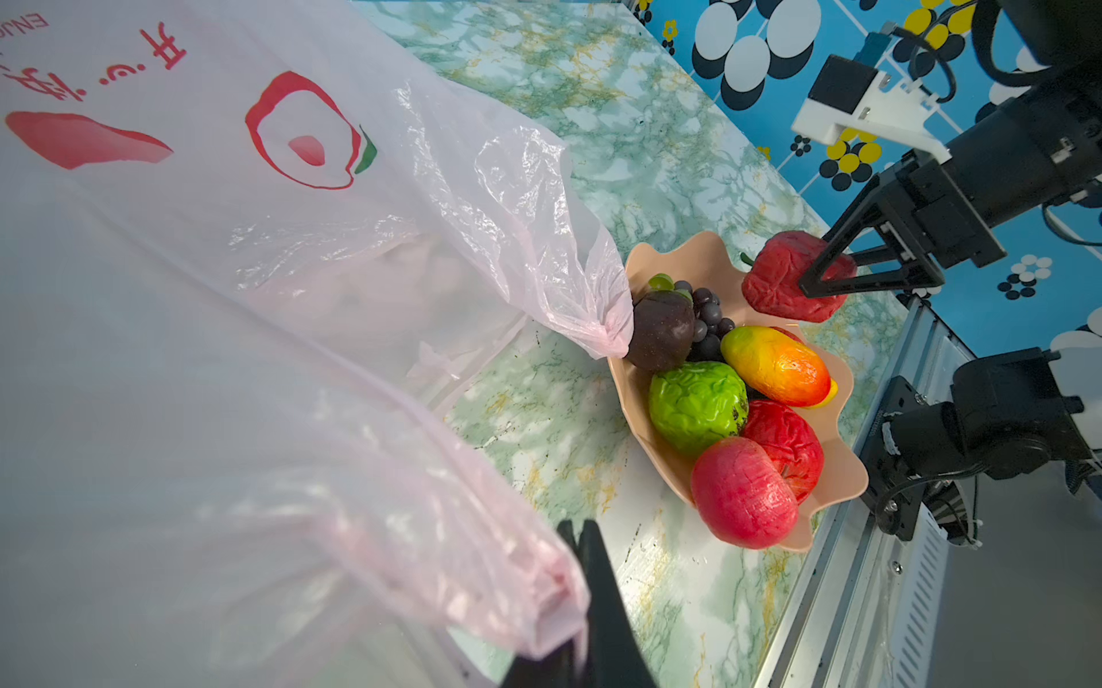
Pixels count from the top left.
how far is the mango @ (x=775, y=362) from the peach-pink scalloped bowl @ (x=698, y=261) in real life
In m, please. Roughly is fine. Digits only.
0.13
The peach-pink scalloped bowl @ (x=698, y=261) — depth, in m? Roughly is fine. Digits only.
0.38
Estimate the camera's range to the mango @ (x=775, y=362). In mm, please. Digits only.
279
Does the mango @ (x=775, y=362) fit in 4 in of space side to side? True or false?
True
